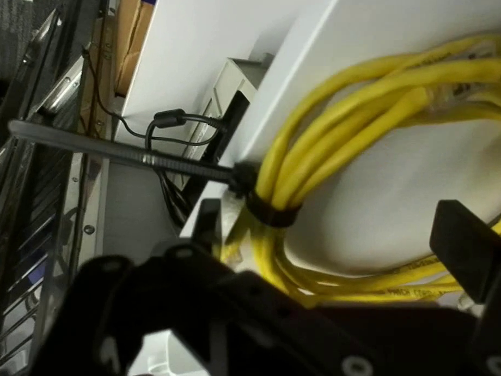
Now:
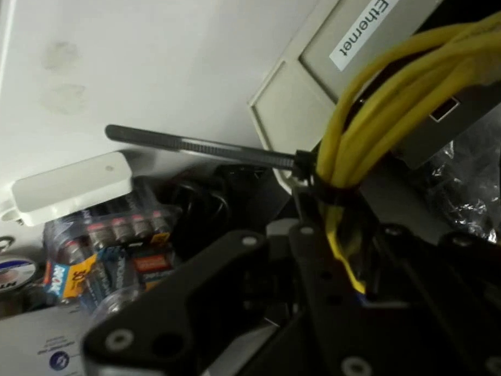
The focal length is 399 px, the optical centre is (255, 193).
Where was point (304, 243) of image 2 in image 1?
on the gripper
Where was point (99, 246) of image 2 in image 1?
out of view
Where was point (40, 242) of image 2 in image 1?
hidden
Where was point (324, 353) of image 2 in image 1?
on the gripper
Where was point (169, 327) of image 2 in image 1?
on the gripper
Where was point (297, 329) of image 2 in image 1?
on the gripper
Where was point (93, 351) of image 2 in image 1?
on the gripper
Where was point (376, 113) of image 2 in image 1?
moved
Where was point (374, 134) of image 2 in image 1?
moved
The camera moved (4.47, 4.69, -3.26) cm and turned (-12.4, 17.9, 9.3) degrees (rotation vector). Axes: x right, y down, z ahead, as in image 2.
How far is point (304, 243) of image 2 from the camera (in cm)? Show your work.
In image 1: it moves with the camera, so can't triangulate
Depth ≈ 11.7 cm
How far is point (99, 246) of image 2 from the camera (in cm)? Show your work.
In image 1: out of view, so can't triangulate
Depth ≈ 26.7 cm
